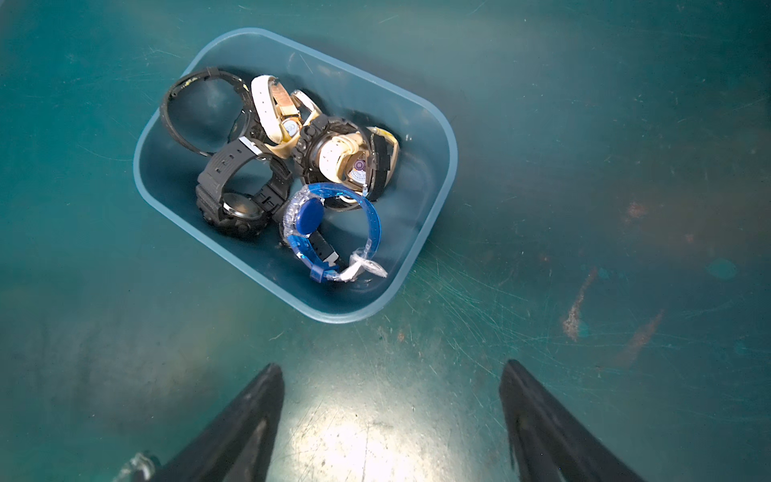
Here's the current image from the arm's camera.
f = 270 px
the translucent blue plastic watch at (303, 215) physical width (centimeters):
7.6
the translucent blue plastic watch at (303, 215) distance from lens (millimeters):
212
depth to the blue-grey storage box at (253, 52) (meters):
0.256
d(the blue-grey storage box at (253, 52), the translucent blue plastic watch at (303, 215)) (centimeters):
16.4
